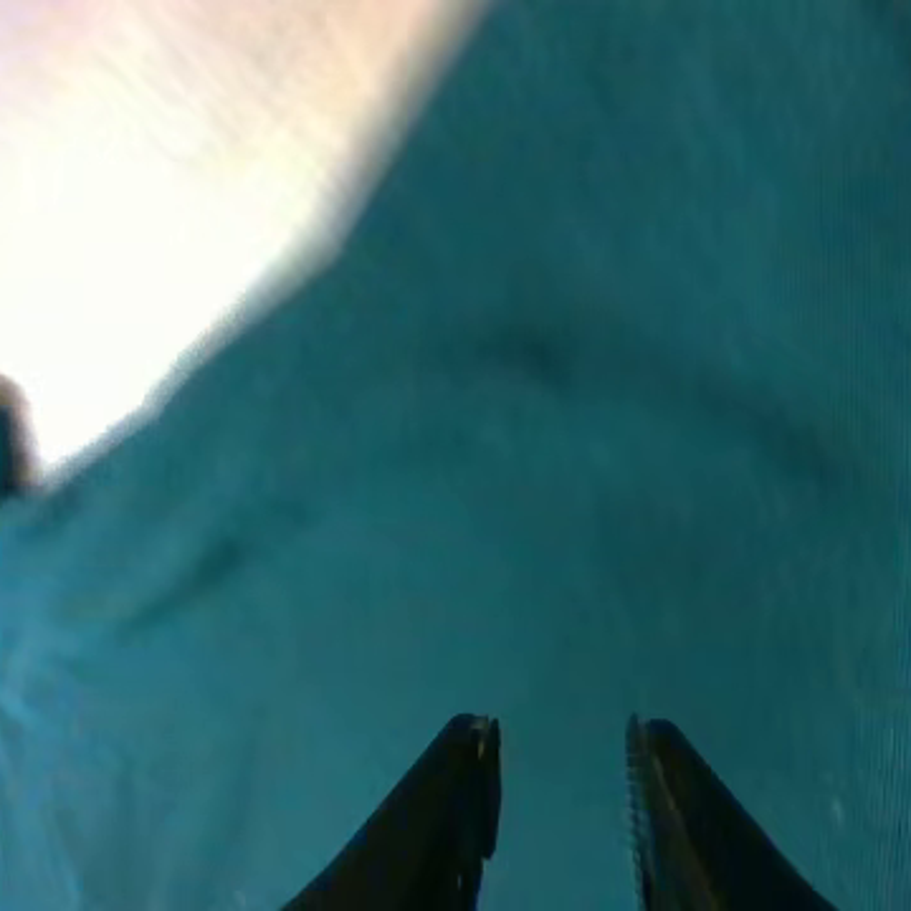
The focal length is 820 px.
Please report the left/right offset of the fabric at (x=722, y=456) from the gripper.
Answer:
3.0 cm right
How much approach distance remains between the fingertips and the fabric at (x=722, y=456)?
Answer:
6.8 cm
